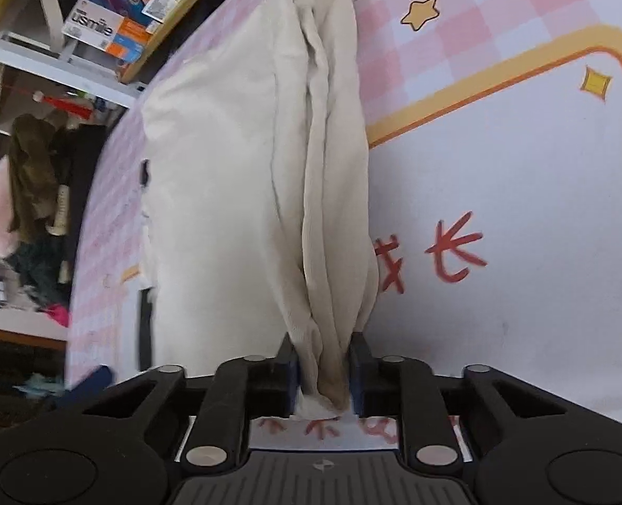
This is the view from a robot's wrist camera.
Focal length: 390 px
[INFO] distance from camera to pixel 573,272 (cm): 11.1
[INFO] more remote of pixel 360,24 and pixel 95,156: pixel 95,156
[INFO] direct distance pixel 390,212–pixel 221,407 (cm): 11.6
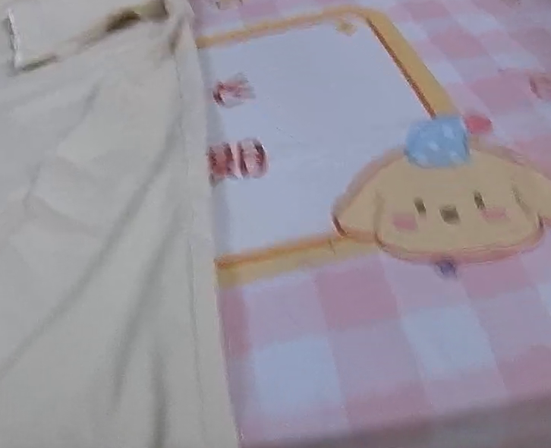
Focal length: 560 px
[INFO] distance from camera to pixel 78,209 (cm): 25.9
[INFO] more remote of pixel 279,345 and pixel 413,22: pixel 413,22
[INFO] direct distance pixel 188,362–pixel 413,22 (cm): 25.8
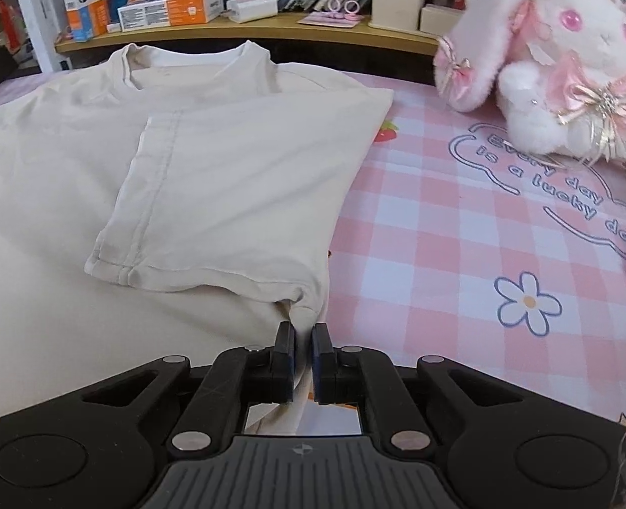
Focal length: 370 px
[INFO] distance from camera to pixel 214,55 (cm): 35.4
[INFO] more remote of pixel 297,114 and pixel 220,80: pixel 220,80
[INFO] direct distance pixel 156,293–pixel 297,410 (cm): 8.5
